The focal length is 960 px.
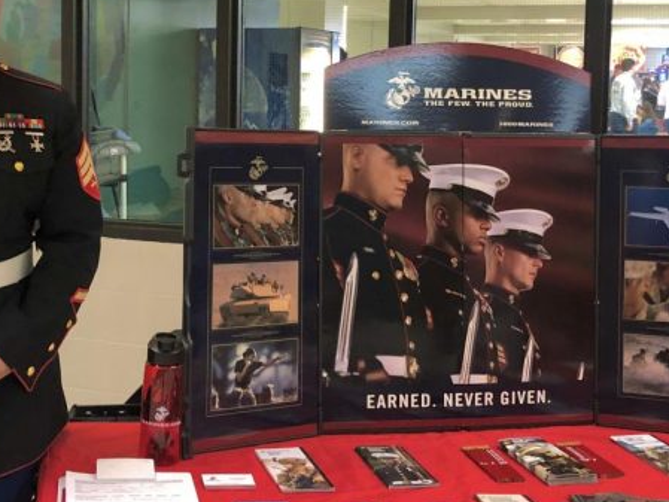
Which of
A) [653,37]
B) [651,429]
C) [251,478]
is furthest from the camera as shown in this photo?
[653,37]

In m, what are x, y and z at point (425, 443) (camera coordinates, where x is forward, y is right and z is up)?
(1.98, 0.17, -0.38)

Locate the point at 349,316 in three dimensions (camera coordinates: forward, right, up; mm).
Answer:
(1977, 27, -130)

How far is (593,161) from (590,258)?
0.66 ft

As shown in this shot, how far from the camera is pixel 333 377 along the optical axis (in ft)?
6.52

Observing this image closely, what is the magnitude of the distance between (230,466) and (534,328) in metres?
0.69

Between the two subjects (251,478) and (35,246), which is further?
(35,246)

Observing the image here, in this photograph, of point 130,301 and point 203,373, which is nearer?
point 203,373

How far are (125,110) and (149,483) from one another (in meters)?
3.26

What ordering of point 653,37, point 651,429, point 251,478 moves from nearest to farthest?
point 251,478
point 651,429
point 653,37

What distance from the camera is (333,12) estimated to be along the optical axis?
4658 millimetres

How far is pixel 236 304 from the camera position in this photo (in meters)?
1.88

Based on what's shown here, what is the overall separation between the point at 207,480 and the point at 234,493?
0.07m

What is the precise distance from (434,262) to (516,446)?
386 mm

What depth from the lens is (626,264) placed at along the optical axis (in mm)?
2069

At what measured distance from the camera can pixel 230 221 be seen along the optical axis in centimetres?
186

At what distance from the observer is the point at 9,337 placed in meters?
1.72

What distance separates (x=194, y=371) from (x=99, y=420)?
1.10 feet

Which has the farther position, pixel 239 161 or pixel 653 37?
pixel 653 37

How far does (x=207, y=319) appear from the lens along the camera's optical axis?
6.10 feet

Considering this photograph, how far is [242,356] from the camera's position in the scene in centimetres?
189

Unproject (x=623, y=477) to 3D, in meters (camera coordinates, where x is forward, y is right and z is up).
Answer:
(1.87, 0.52, -0.41)

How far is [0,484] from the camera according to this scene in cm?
178
